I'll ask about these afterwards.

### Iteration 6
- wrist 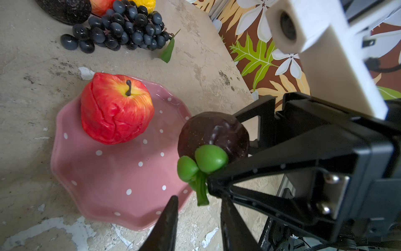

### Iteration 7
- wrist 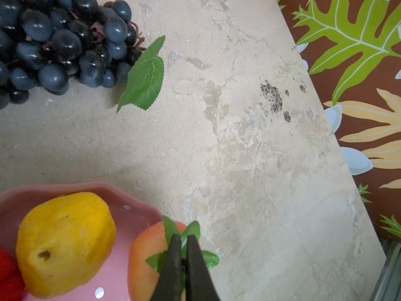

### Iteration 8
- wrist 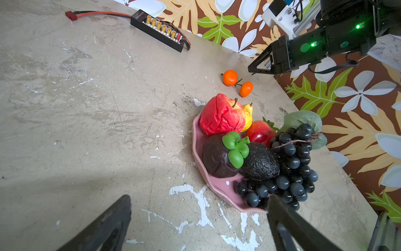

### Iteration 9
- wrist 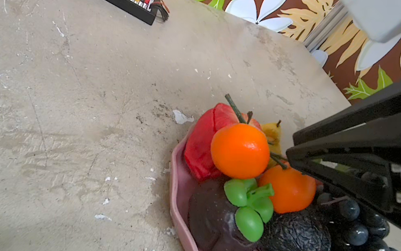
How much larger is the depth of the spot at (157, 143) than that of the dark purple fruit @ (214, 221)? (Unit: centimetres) 8.5
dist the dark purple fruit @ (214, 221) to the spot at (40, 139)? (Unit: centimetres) 15.4
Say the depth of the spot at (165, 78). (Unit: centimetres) 36.2
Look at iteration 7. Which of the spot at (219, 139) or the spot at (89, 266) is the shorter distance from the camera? spot at (89, 266)
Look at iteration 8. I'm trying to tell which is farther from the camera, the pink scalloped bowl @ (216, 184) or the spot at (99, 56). spot at (99, 56)
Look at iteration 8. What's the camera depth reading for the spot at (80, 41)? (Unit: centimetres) 24.7
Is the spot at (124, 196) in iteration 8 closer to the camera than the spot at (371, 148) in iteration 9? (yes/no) yes
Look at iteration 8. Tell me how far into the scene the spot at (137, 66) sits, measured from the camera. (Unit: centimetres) 28.2
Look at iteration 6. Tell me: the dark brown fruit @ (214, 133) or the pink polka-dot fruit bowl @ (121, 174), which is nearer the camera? dark brown fruit
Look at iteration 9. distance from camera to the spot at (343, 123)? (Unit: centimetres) 18.6
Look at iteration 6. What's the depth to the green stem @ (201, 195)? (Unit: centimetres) 9.7
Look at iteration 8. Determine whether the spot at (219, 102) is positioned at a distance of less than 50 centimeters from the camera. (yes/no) yes
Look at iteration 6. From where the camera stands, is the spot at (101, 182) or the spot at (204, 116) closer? spot at (204, 116)
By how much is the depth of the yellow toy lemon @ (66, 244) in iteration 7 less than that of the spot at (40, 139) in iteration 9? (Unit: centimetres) 13.4
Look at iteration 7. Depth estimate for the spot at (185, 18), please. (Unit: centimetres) 25.3
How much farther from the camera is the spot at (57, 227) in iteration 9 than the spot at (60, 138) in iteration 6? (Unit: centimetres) 4.9
